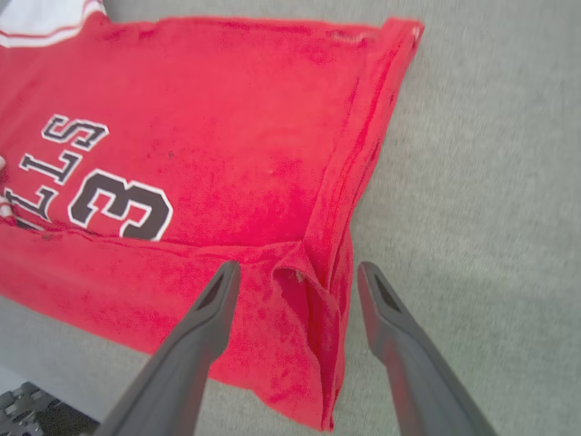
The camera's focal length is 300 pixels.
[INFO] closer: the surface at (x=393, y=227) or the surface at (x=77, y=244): The surface at (x=393, y=227)
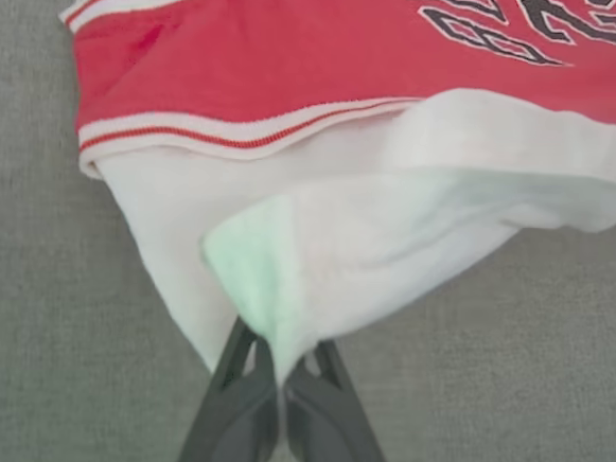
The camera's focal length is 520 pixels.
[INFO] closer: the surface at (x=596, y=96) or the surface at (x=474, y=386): The surface at (x=474, y=386)
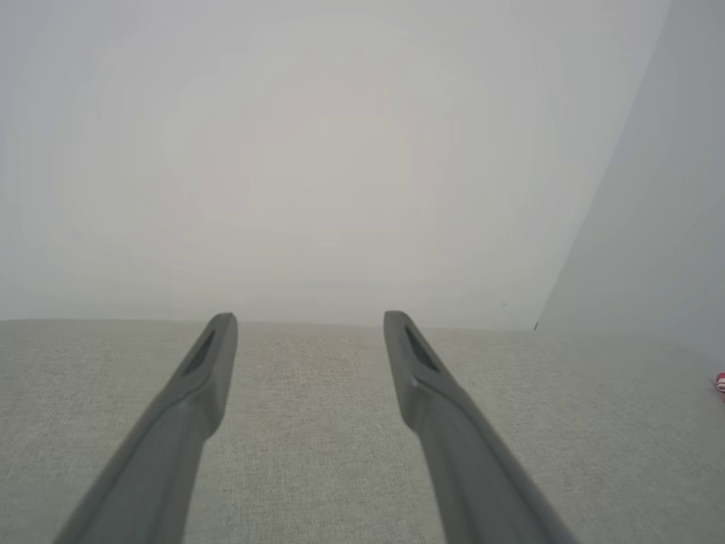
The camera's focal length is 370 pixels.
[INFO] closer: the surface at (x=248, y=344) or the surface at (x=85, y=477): The surface at (x=85, y=477)
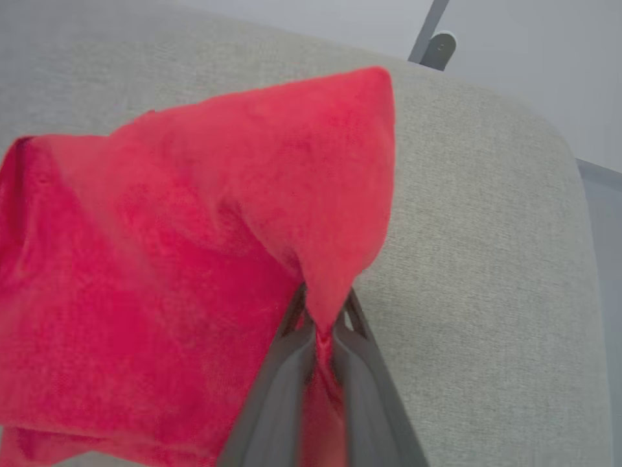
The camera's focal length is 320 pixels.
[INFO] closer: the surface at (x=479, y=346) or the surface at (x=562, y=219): The surface at (x=479, y=346)
